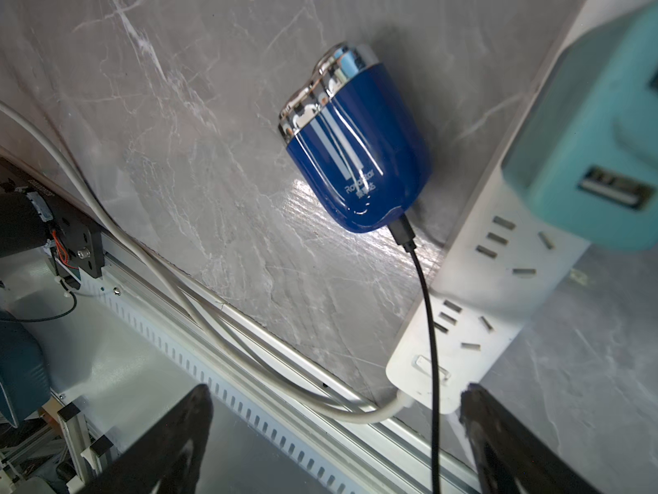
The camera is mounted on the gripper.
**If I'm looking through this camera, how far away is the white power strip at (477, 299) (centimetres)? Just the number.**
11.9

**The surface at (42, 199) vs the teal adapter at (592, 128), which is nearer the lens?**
teal adapter at (592, 128)

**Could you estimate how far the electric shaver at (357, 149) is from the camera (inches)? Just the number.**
4.4

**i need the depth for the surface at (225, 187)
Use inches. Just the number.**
7.9

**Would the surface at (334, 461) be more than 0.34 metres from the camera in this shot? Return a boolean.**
False

